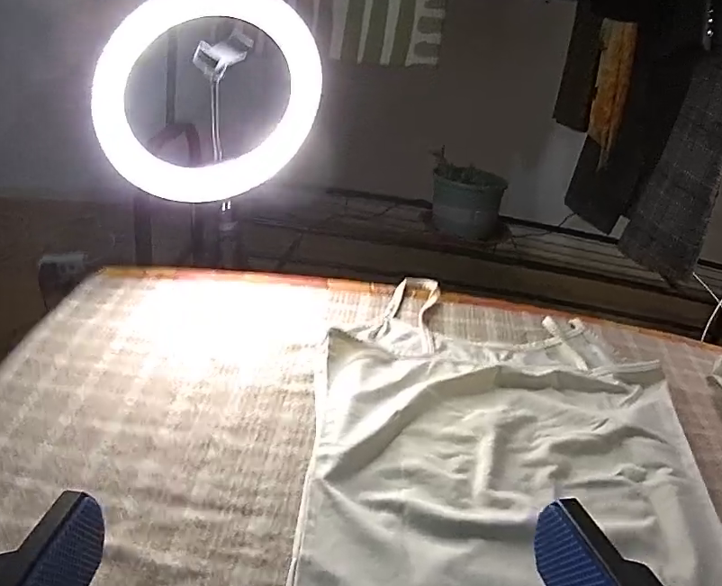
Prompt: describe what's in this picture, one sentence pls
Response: A white top with thin straps is laid out on a checked cloth surface between two blue-padded gripper fingers, with a lit ring light behind it and a potted plant and hanging fabrics in the dim background.

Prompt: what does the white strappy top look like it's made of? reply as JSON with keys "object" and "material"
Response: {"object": "white strappy top", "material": "fabric"}

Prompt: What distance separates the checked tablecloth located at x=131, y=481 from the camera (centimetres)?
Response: 37.2 centimeters

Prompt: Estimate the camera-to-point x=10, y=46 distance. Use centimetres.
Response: 145.8 centimeters

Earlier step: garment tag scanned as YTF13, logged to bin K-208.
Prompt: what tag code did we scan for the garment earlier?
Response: The garment tag was scanned as YTF13.

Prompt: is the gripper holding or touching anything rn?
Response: The gripper doesn't appear to be holding anything.

